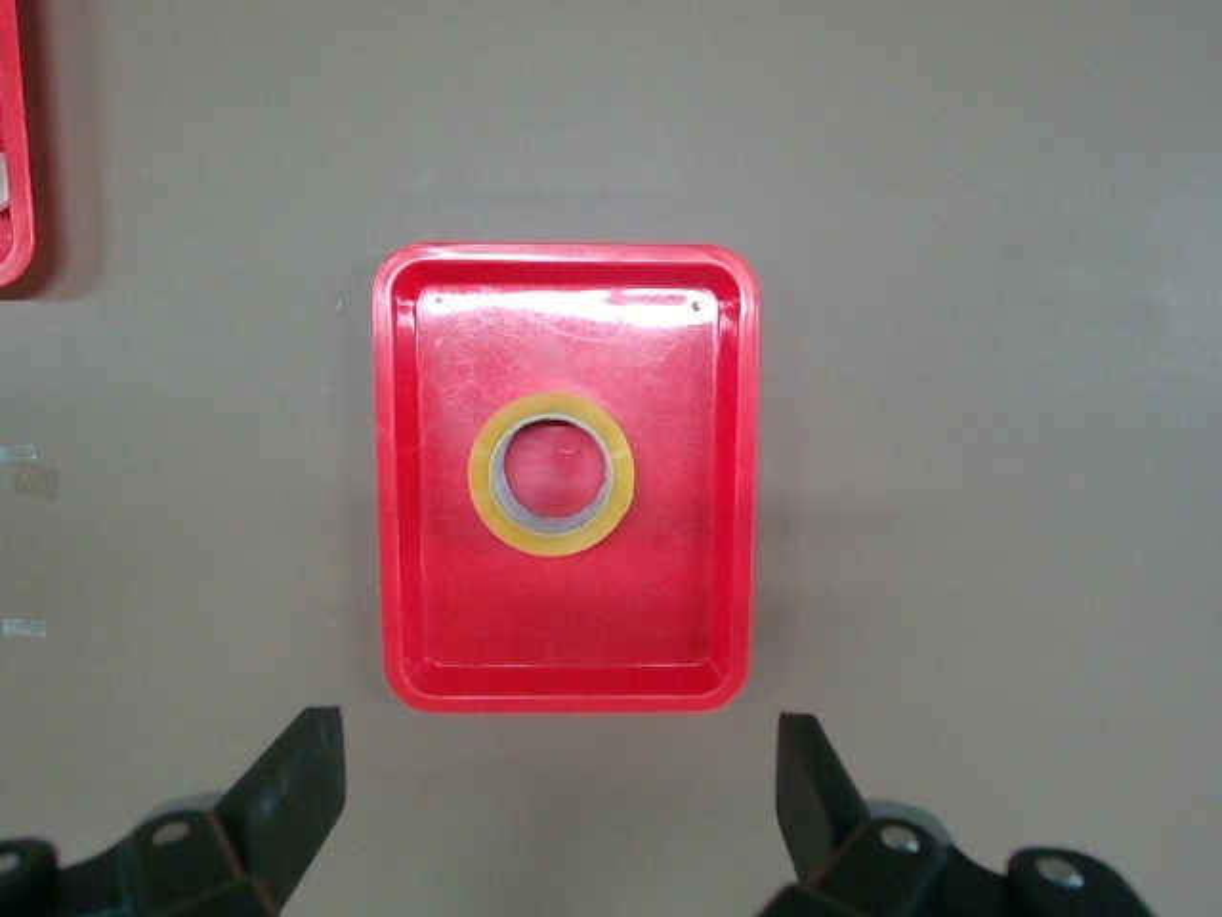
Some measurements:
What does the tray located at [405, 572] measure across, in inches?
10.5 inches
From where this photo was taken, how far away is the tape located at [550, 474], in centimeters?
54.7 centimeters
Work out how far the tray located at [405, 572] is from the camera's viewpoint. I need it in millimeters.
532 millimeters
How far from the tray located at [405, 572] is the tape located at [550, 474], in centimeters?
12.6 centimeters
